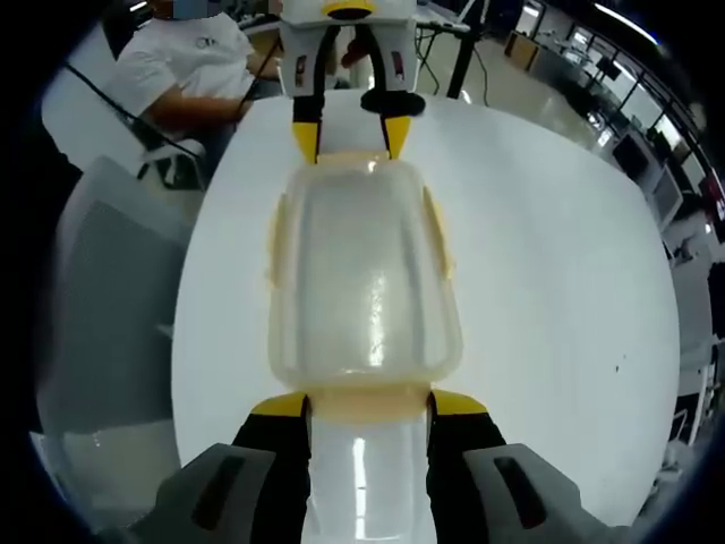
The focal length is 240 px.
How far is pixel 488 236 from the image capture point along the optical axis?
240 millimetres

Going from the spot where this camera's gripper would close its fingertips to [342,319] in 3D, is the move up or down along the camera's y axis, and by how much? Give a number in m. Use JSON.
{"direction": "up", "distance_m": 0.026}

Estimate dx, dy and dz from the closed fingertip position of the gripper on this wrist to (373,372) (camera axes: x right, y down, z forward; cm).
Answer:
(-0.6, 0.9, 2.7)

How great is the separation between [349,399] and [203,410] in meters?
0.181

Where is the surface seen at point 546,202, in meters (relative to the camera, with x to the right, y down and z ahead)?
(0.265, -0.111, 0.265)

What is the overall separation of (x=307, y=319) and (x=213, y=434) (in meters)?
0.167

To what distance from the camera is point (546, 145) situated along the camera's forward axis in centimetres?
32.0

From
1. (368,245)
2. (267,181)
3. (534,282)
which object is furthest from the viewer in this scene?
(267,181)

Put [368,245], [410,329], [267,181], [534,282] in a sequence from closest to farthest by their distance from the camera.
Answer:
[410,329] < [368,245] < [534,282] < [267,181]

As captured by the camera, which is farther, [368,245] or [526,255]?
[526,255]

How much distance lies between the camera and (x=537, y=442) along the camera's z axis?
16.5 cm

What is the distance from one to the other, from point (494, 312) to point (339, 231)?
16.7 centimetres

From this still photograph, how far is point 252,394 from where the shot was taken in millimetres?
183

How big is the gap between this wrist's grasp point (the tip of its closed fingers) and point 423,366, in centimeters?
4.7

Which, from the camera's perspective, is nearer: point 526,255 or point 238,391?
point 238,391

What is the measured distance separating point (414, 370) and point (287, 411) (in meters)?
0.100

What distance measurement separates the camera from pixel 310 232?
196 millimetres

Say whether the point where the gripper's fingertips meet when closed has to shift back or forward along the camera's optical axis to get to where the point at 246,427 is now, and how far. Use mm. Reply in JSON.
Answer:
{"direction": "back", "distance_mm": 59}

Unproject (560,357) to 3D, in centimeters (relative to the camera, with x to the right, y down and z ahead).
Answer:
(22.3, 9.1, 19.6)

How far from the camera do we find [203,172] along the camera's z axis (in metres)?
0.471

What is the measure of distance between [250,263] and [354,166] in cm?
14.0

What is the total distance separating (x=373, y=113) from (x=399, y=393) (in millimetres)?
365

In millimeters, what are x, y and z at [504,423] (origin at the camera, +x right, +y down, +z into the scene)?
(138, 144, 176)

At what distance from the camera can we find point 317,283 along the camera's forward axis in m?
0.181

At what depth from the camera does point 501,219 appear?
0.816 feet

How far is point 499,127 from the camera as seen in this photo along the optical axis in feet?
1.046

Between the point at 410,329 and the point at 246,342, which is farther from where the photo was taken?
the point at 246,342
